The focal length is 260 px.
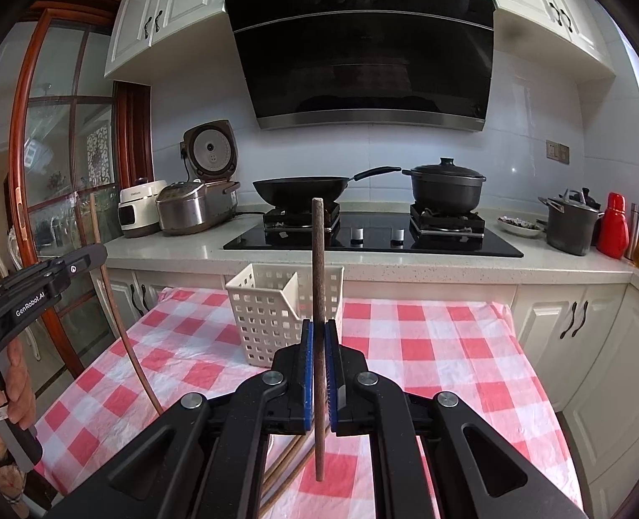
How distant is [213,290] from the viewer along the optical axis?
64.3 centimetres

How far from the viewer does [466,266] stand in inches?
19.08

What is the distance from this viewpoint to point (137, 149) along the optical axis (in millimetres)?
1098

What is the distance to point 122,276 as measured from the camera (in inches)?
28.79

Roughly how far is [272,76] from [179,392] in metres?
0.98

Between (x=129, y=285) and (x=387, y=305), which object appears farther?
(x=129, y=285)

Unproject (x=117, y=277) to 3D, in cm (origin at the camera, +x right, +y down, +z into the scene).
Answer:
(-74.9, 6.4, 74.1)

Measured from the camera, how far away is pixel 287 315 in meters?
0.33

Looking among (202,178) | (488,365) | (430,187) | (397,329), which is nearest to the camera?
(488,365)

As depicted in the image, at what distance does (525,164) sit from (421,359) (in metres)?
1.10

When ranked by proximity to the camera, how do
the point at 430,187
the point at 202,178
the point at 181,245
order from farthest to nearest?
the point at 202,178 → the point at 181,245 → the point at 430,187

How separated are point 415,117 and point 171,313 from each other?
1.02 m

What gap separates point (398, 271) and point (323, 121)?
2.281ft

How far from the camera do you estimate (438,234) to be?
2.256 ft

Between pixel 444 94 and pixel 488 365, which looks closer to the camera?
pixel 488 365

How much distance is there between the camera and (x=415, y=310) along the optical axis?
51.3cm

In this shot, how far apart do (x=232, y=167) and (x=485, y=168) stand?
1.12m

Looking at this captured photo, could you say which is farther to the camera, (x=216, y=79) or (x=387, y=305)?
(x=216, y=79)

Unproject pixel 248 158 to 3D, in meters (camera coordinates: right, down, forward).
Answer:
(-0.323, -0.465, 1.090)

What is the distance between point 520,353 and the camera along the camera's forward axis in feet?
1.10

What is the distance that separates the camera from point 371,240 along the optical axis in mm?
651

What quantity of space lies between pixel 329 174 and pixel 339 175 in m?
0.04

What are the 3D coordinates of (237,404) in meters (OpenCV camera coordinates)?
(-0.022, 0.038, 0.058)
